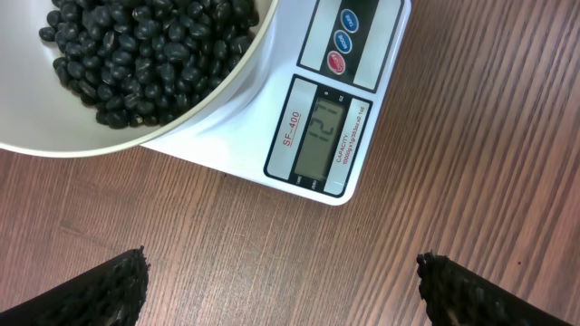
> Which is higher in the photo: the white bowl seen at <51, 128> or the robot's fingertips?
the white bowl seen at <51, 128>
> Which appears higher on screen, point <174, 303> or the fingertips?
the fingertips
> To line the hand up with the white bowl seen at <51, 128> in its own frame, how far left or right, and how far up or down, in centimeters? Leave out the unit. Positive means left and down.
(11.2, -2.7)
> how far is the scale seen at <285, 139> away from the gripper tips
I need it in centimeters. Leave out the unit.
10.6
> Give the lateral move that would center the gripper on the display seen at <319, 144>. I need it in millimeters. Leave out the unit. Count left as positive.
-19
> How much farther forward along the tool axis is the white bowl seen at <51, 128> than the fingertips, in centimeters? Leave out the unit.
5.9
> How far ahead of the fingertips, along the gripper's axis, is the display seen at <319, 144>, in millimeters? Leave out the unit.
107
